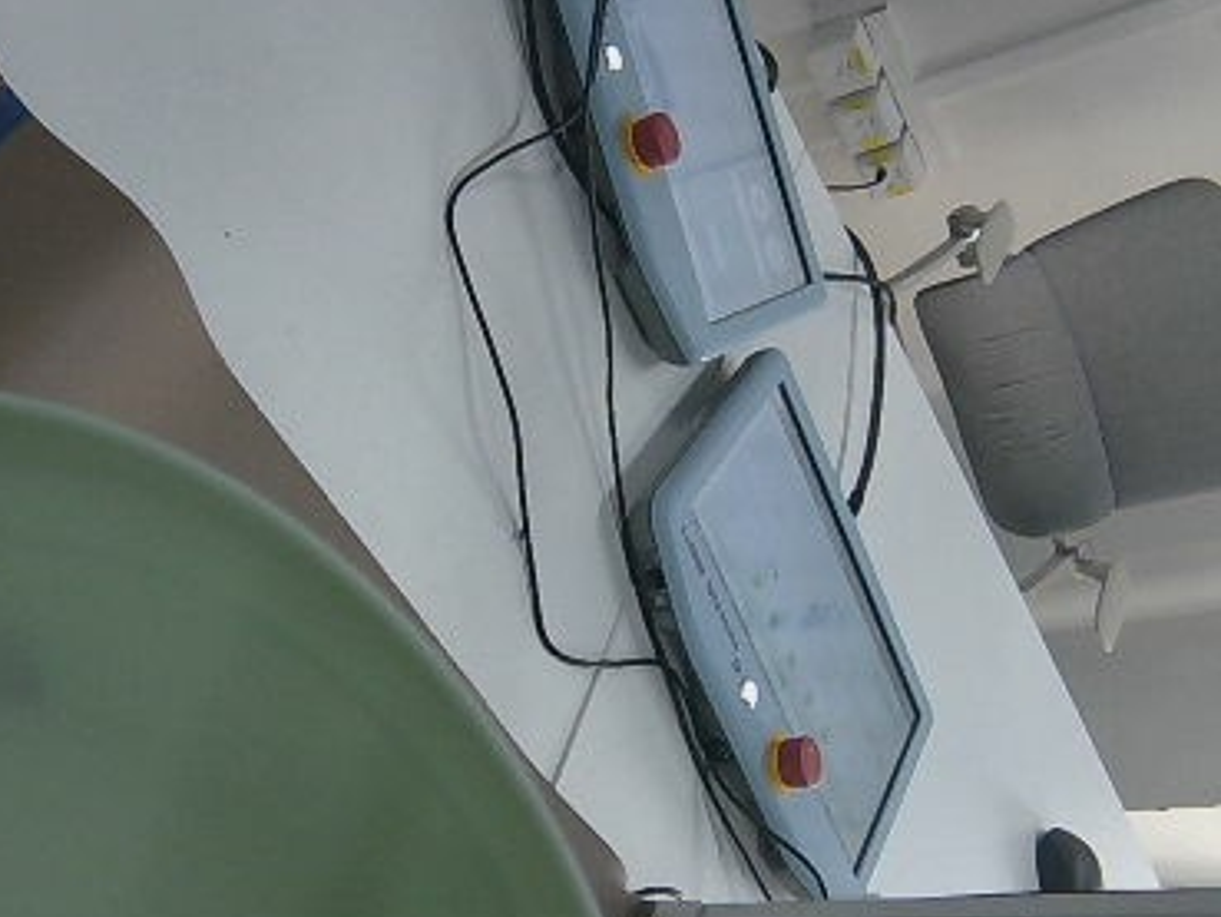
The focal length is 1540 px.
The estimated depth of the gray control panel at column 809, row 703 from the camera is 917 millimetres.
